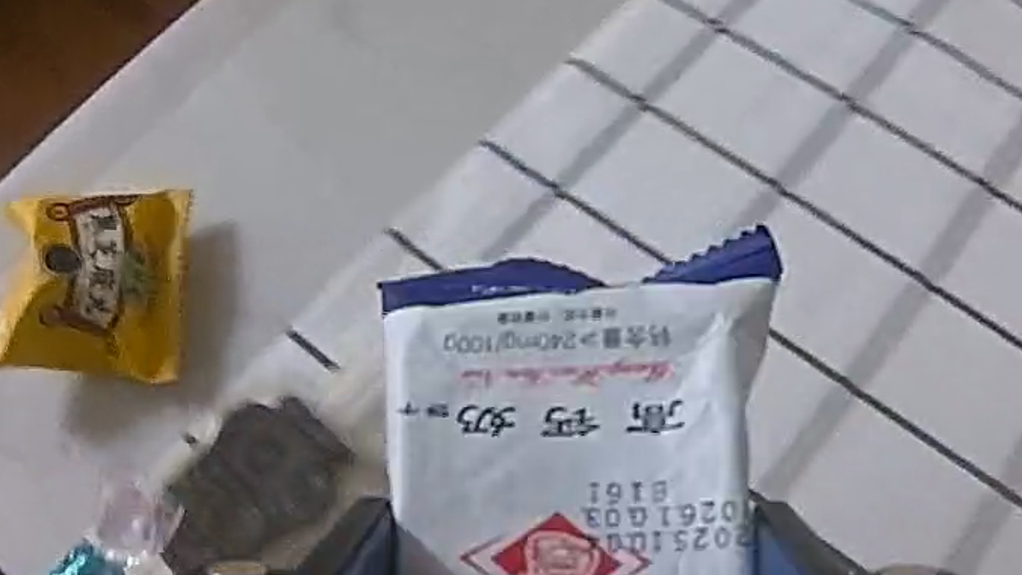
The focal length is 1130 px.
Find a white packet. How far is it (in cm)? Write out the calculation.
Pixel: (563, 424)
Edge pixels: (388, 452), (747, 458)
Size in the image = √((747 − 388)² + (458 − 452)²) = 359 px
True size ≈ 4.5 cm
Depth = focal length × true size ÷ size in the image = 1130 × 4.5 ÷ 359 = 14.2 cm
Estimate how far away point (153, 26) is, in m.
1.396
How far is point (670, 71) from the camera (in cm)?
33.1
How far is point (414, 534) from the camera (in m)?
0.135
